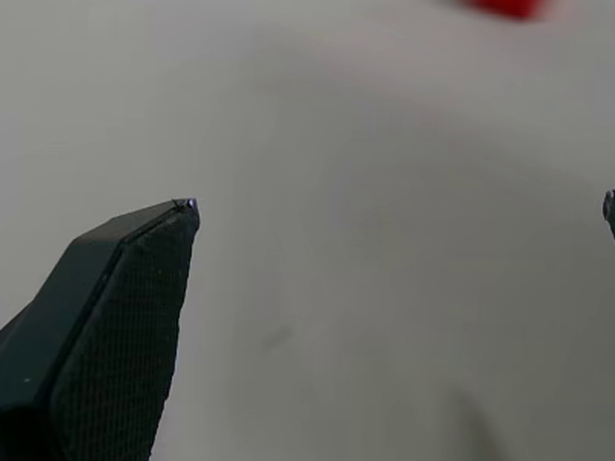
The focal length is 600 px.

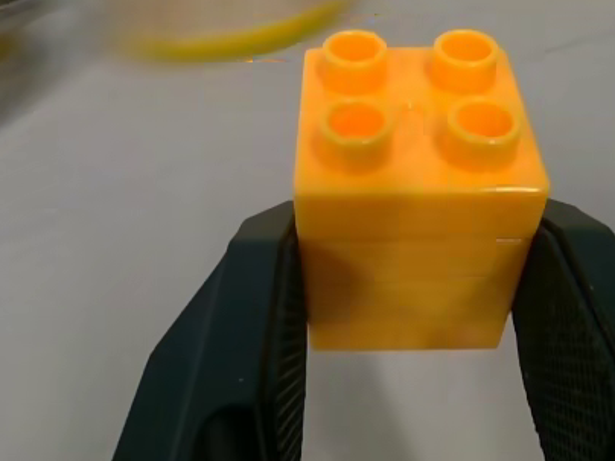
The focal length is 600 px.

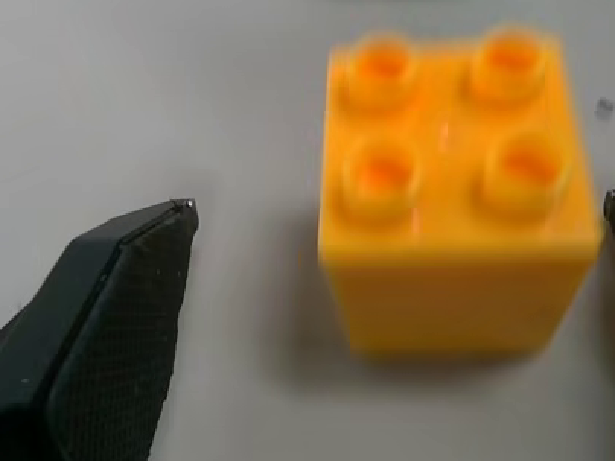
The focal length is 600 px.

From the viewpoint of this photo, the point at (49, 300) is 6.8 centimetres away.
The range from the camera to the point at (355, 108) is 8.1 centimetres.
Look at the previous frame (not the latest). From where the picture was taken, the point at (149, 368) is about 6.5 centimetres away.
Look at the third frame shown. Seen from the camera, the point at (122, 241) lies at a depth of 7.8 centimetres.
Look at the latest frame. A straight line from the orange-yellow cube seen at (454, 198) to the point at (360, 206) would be 1.2 centimetres long.
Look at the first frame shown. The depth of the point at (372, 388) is 14.4 centimetres.
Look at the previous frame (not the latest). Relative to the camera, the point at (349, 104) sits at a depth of 7.6 centimetres.
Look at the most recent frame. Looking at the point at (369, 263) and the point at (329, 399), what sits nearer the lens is the point at (369, 263).
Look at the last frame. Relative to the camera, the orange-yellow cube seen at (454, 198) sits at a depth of 7.2 centimetres.
